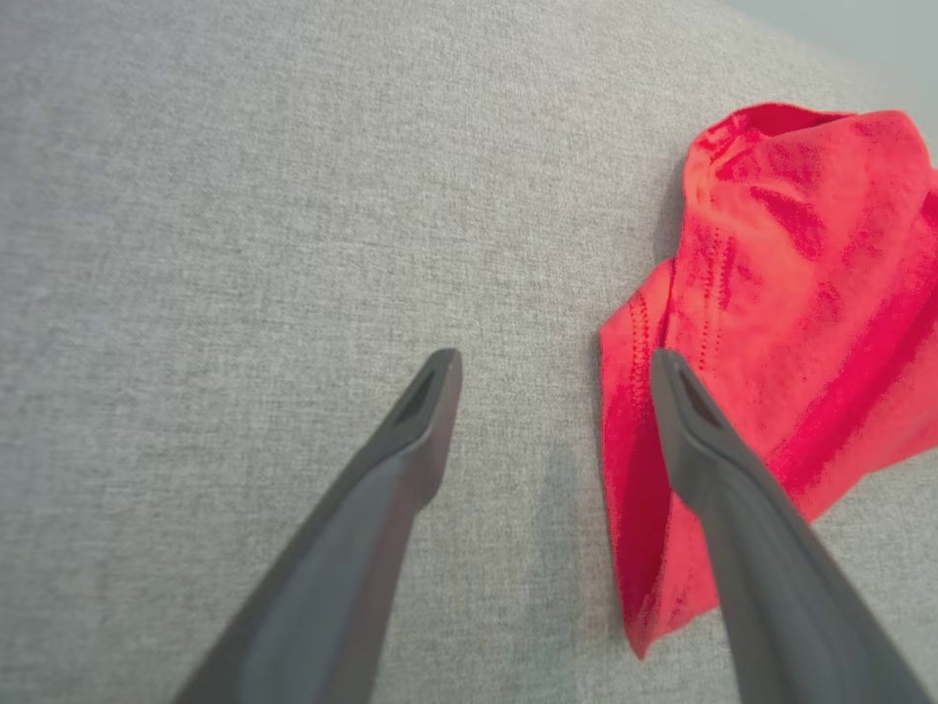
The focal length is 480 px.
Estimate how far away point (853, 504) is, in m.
0.174
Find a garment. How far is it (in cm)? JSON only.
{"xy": [826, 303], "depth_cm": 16.9}
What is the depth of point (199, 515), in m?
0.108
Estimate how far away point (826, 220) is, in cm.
17.9
